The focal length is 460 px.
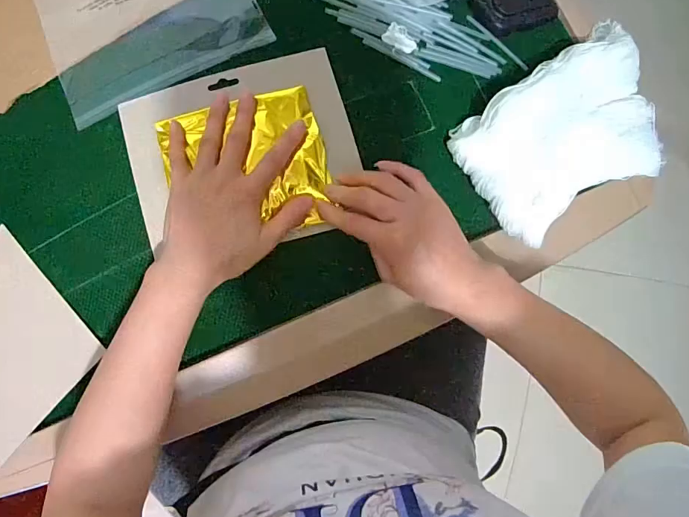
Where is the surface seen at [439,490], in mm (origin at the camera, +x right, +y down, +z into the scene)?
(63, 140, 252)

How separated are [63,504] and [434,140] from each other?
0.428 meters

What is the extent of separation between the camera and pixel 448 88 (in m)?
0.413

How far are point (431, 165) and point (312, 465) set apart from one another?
278mm

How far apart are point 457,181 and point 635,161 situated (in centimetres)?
22.9

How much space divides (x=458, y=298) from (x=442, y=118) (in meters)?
0.177

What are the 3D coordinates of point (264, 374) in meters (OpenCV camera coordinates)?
(-0.066, 0.096, 0.366)

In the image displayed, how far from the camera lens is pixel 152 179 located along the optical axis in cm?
36.5

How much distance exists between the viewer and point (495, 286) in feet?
1.135

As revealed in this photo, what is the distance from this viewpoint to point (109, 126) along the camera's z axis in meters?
0.362

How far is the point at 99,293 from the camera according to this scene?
1.175ft

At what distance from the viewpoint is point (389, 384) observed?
19.29 inches

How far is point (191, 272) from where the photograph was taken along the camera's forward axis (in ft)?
1.053

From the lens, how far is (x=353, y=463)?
31.9 cm

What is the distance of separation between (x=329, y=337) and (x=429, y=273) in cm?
10.0

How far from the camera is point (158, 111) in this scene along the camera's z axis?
366 mm

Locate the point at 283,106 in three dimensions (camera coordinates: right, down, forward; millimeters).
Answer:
(-49, -133, 382)
